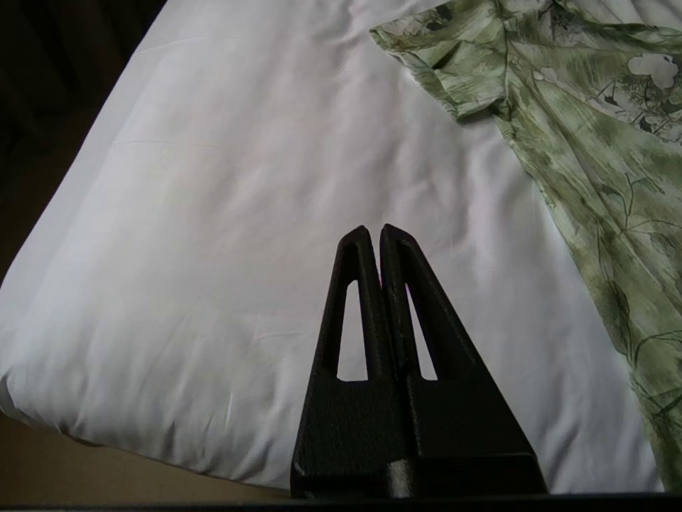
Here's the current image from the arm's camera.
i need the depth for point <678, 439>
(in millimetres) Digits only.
288

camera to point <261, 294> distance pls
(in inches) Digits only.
11.9

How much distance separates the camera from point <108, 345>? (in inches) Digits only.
10.6

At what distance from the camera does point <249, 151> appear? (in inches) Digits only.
14.9

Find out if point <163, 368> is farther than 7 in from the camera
Yes.

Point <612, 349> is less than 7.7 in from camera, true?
No.

